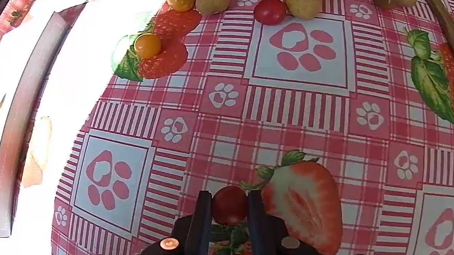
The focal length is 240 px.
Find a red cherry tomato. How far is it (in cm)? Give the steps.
Position in the image: (229, 206)
Edge pixels: (229, 185), (229, 225)
Span in pixels = 225 − 185 = 40 px
Actual span ≈ 2.1 cm
Depth = focal length × actual span / span in pixels = 240 × 2.1 / 40 = 12.6 cm
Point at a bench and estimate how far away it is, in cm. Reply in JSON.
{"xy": [311, 114], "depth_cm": 14.0}
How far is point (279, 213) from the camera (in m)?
0.130
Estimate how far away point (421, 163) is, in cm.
11.5
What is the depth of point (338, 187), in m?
0.126
